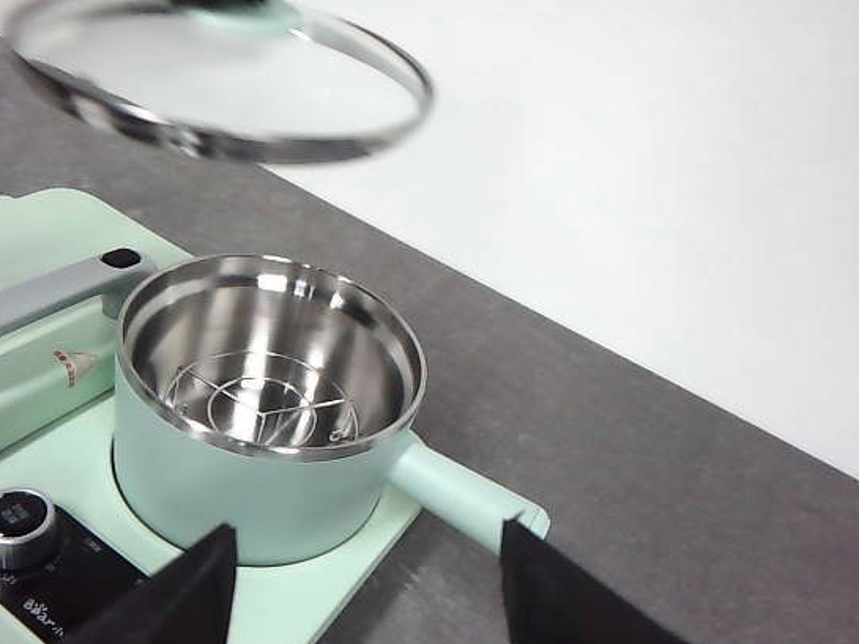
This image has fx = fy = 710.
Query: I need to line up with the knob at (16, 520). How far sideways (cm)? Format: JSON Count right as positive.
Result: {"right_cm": -15.9}
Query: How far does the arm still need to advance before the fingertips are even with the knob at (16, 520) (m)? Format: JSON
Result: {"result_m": 0.174}
